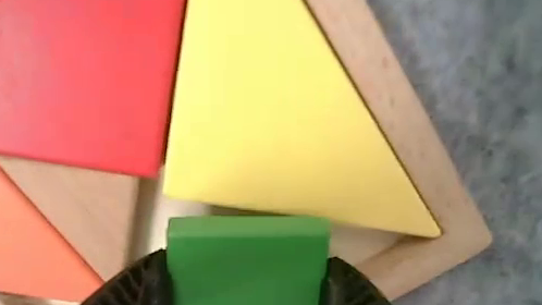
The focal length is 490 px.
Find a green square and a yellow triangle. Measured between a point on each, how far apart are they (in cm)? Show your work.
Green square: at (246, 273), depth: about 11.3 cm
Yellow triangle: at (275, 132), depth: about 11.3 cm
Offset across the image: about 3.3 cm
Depth offset = 11.3 - 11.3 = 0.0 cm
Total distance = sqrt(offset across the image^2 + depth offset^2) = sqrt(3.3^2 + 0.0^2) = 3.3 cm
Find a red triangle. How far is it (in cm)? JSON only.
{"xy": [58, 73], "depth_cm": 10.8}
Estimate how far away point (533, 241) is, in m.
0.133
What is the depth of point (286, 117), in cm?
11.2
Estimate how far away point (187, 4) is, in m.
0.104
